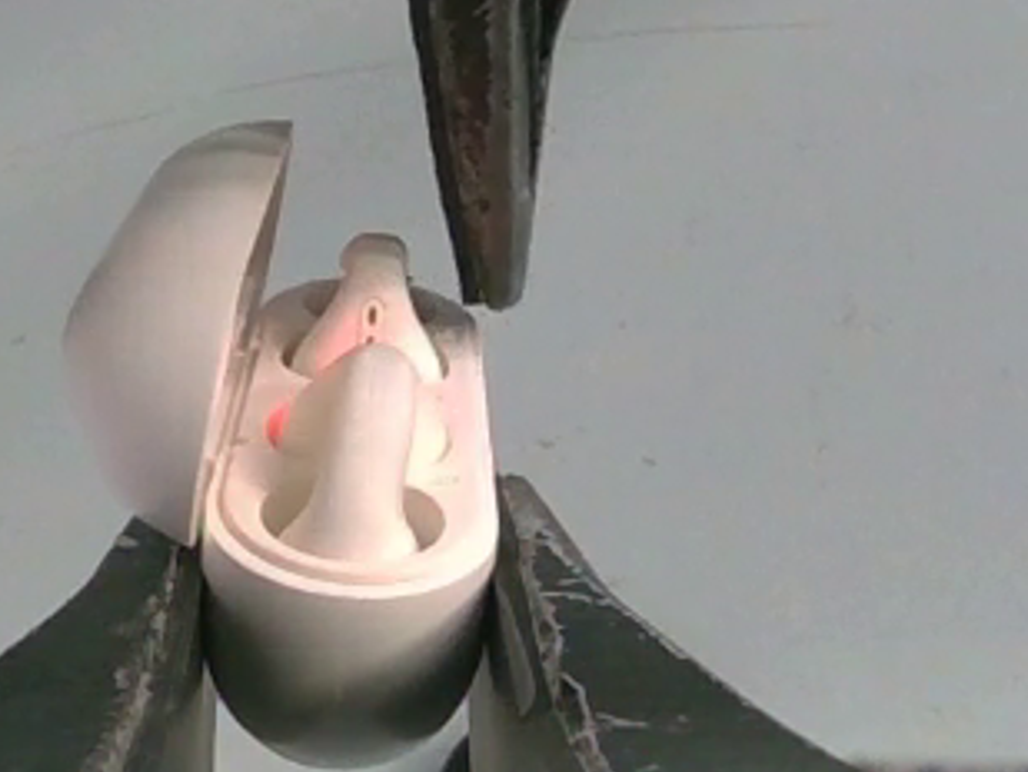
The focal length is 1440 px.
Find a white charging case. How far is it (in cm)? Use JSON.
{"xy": [344, 637], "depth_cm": 10.8}
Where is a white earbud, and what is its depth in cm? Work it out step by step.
Pixel: (354, 414)
Endpoints: (349, 354), (349, 560)
Size in pixels = 560 - 354 = 206 px
True size ≈ 1.7 cm
Depth = focal length · true size / size in pixels = 1440 · 1.7 / 206 = 11.9 cm
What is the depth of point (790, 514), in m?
0.38
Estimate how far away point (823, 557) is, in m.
0.38
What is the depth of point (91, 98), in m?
0.46
